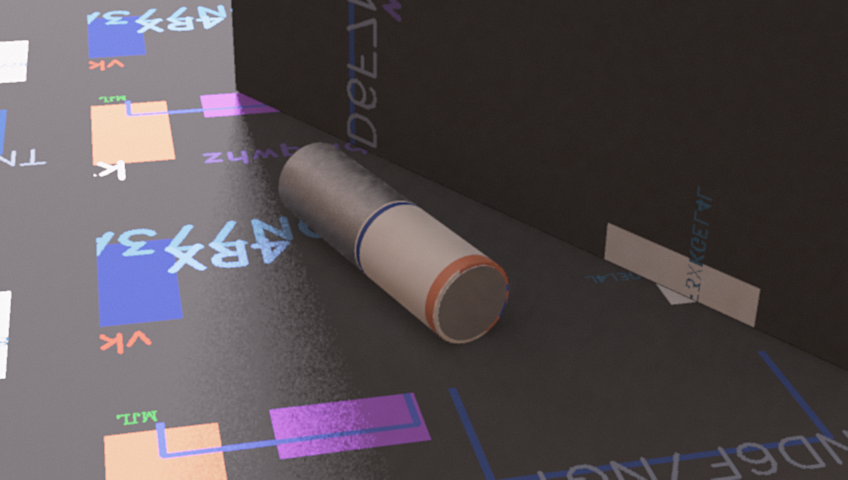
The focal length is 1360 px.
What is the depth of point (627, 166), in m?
0.288
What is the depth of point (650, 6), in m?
0.270
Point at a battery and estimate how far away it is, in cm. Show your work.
Location: (395, 243)
Edges: (365, 273), (419, 208)
Span in pixels = √((419 - 365)² + (273 - 208)²) = 85 px
Physical span ≈ 1.7 cm
Depth = focal length · physical span / span in pixels = 1360 · 1.7 / 85 = 27.2 cm
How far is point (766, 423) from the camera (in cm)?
25.1
